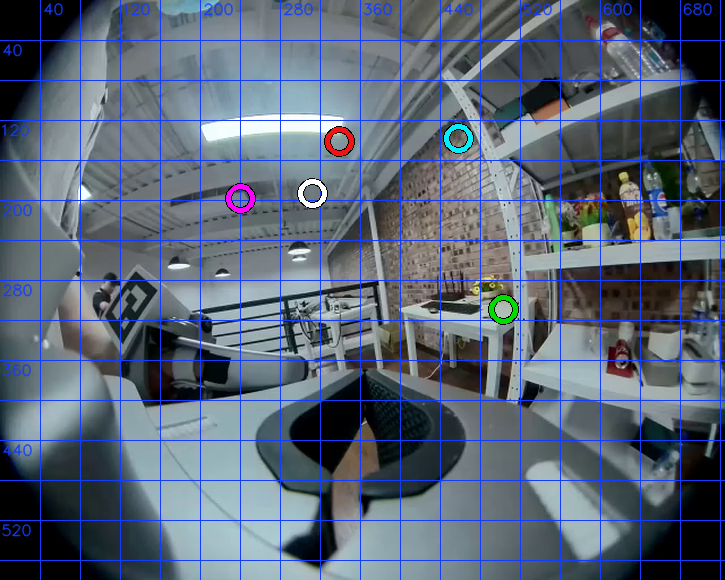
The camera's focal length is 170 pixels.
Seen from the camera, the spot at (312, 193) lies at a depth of 316cm.
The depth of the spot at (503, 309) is 78cm.
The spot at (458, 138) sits 109cm from the camera.
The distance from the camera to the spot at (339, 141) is 192cm.
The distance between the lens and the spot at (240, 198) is 226cm.
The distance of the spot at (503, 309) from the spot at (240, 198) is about 354cm.
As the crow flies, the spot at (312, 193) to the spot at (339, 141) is 144cm.
